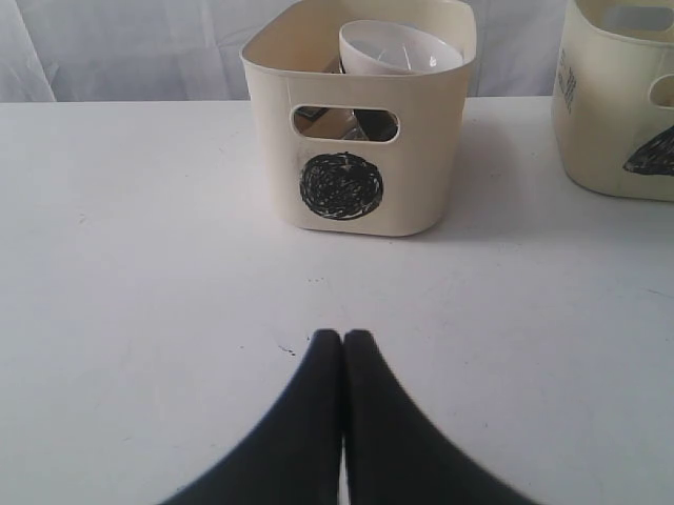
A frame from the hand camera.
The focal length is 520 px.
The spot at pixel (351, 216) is 2.4 cm above the work surface.
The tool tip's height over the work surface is 16.0 cm.
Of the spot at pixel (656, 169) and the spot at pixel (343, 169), the spot at pixel (343, 169) is higher.
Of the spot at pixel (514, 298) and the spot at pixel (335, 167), the spot at pixel (335, 167) is higher.
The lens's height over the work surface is 25.3 cm.
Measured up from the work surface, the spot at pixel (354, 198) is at 4.3 cm.
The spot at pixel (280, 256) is 0.0 cm above the work surface.
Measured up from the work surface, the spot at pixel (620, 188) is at 1.6 cm.
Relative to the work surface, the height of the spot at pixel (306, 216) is 1.9 cm.
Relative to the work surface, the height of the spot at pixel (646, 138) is 6.9 cm.
